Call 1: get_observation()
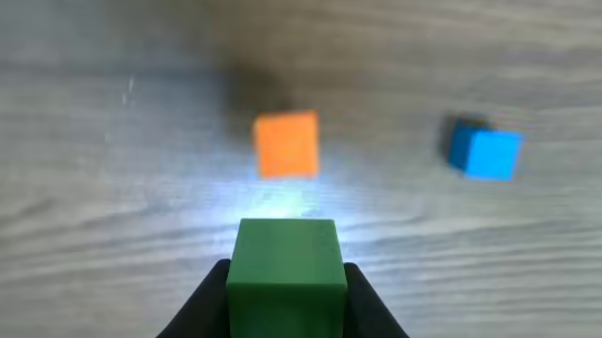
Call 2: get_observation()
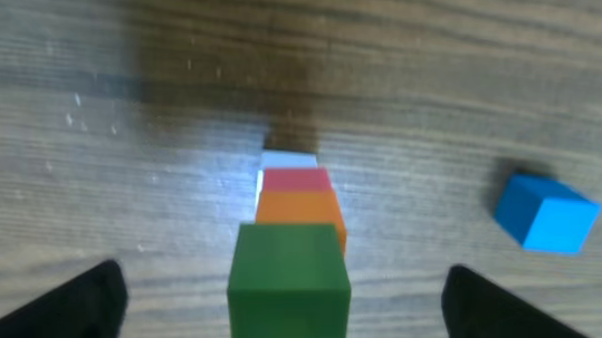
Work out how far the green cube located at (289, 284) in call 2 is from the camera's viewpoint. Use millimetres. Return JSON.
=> {"estimate_mm": 76}
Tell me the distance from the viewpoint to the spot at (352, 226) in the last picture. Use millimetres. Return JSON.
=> {"estimate_mm": 190}
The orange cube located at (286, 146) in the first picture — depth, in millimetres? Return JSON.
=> {"estimate_mm": 171}
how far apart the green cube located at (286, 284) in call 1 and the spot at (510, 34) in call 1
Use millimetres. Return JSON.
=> {"estimate_mm": 221}
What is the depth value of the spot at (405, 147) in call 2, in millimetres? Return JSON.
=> {"estimate_mm": 175}
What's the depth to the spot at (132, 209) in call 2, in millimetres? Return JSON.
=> {"estimate_mm": 180}
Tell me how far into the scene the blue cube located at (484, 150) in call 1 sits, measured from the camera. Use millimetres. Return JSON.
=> {"estimate_mm": 213}
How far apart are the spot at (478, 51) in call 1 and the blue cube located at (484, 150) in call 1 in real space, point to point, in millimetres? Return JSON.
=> {"estimate_mm": 62}
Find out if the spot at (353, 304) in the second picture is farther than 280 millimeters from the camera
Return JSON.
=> {"estimate": false}
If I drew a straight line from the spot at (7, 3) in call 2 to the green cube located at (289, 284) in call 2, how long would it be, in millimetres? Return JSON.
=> {"estimate_mm": 164}
